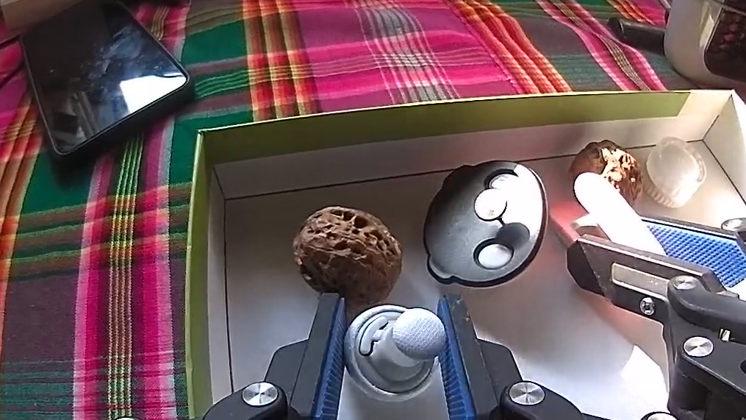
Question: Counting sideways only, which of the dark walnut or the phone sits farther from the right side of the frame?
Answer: the phone

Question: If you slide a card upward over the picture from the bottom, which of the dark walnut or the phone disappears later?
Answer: the phone

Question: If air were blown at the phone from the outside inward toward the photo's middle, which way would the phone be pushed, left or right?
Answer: right

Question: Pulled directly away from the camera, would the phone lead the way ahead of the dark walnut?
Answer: yes

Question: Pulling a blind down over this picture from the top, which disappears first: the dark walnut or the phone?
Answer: the phone

